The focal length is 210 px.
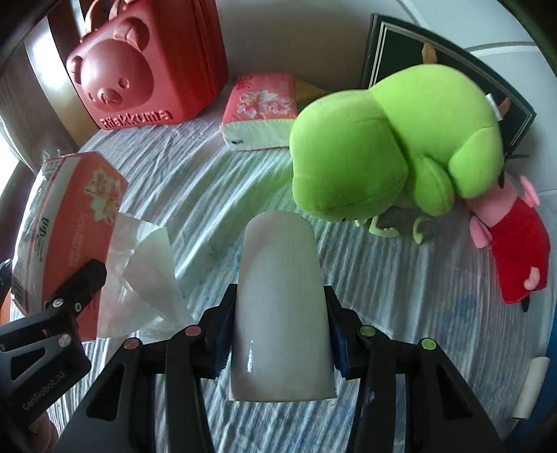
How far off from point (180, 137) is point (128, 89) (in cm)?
11.4

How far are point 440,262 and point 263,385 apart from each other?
19.8cm

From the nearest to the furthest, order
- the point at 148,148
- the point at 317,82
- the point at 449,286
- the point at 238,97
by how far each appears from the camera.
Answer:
the point at 449,286, the point at 238,97, the point at 148,148, the point at 317,82

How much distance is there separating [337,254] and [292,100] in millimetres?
163

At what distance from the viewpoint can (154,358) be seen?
0.204ft

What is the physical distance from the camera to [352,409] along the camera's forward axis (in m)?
0.121

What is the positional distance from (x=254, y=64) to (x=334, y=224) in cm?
37.1

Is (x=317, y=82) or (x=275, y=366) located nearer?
(x=275, y=366)

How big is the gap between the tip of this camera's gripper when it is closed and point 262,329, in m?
0.046

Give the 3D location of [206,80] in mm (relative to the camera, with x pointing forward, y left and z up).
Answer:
(217, 95, 206)

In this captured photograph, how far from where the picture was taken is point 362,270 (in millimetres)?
172

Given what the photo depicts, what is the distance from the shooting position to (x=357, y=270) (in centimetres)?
17.2

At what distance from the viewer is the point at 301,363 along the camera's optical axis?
0.073 metres

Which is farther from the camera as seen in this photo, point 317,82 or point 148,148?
point 317,82

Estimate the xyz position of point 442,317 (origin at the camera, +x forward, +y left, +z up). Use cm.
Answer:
(14.6, -15.3, -7.6)

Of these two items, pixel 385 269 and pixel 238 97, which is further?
pixel 238 97

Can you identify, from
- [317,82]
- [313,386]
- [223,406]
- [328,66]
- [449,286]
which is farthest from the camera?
[317,82]

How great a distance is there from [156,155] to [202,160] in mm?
84

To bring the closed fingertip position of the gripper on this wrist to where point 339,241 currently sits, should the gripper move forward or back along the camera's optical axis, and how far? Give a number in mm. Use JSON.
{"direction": "forward", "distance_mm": 55}

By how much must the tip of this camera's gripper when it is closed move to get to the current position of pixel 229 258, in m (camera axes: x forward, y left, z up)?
(0.052, 0.043, 0.017)

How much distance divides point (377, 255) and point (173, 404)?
18.2 cm

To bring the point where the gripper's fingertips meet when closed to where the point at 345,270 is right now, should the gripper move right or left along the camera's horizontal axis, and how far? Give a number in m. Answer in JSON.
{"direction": "right", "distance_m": 0.056}

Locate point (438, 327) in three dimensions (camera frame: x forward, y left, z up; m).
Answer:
(0.142, -0.146, -0.084)

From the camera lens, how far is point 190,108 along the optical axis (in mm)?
235

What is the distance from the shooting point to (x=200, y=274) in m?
0.176

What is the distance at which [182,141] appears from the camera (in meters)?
0.258

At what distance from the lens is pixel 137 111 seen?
232 mm
